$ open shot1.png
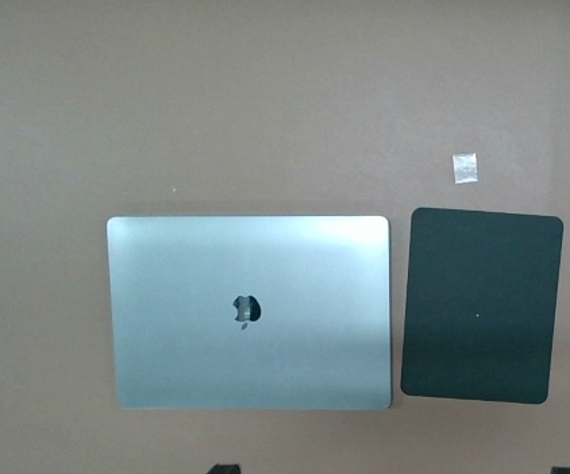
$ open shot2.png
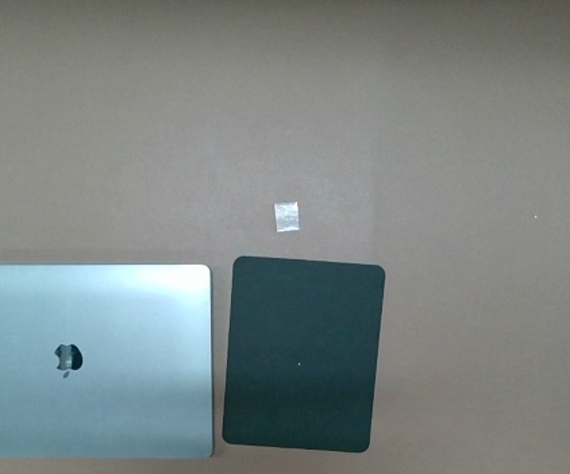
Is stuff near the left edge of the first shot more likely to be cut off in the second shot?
yes
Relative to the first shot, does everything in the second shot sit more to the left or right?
left
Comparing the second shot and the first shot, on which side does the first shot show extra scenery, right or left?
left
